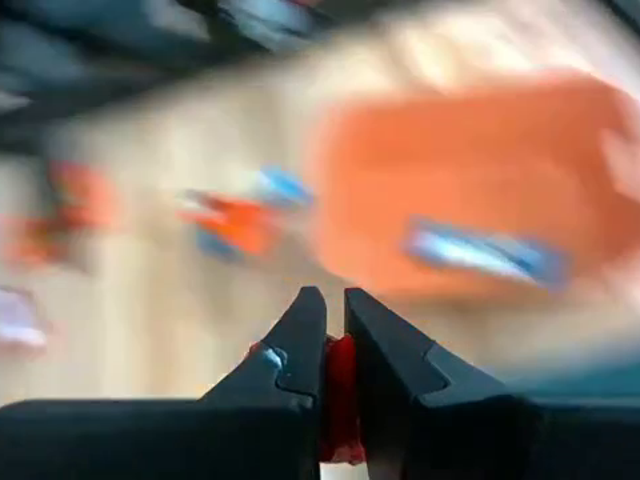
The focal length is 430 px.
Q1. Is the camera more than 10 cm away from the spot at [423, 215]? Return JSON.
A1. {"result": true}

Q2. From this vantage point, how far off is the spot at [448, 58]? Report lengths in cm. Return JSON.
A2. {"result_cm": 42.9}

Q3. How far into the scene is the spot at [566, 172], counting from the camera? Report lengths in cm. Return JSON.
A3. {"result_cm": 33.6}

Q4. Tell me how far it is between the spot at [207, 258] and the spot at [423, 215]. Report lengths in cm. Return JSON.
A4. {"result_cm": 18.5}

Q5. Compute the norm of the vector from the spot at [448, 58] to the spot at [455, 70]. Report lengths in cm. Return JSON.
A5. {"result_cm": 1.8}

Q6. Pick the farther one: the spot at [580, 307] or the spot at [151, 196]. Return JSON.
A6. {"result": "spot at [151, 196]"}

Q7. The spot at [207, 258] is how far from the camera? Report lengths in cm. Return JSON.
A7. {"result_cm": 37.1}

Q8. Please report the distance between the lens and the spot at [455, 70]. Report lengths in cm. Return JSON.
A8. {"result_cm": 42.0}

